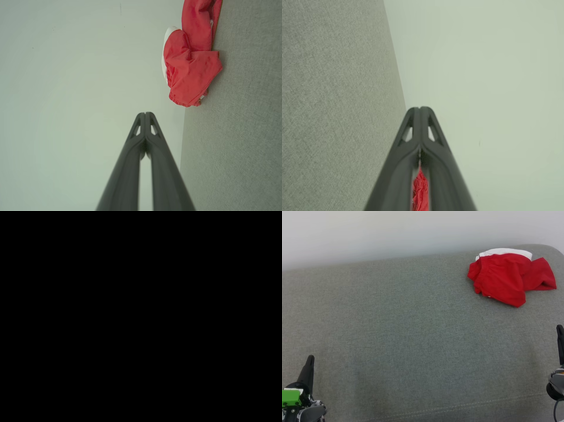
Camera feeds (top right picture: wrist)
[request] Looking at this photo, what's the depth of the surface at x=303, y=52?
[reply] about 17.6 cm
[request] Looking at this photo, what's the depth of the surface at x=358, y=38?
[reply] about 27.1 cm
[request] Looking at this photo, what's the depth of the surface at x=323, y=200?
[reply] about 21.0 cm
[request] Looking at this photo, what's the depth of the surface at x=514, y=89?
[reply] about 60.6 cm
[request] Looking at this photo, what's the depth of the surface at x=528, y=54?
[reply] about 55.1 cm
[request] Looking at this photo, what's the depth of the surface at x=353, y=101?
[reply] about 25.9 cm
